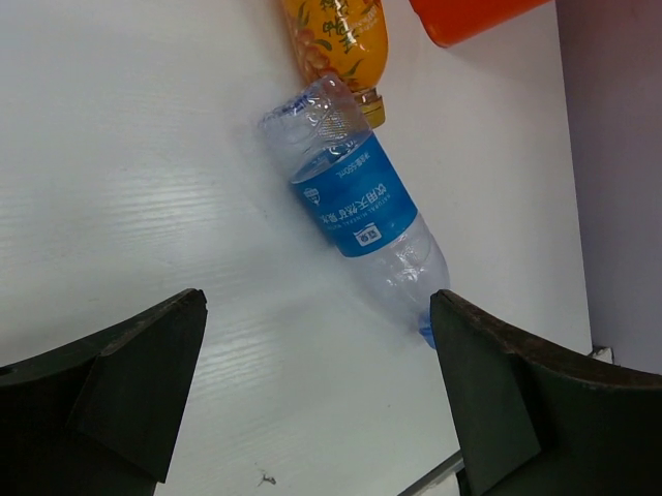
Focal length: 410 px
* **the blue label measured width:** 6.1cm
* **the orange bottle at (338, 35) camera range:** 24.9cm
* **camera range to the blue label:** 25.3cm
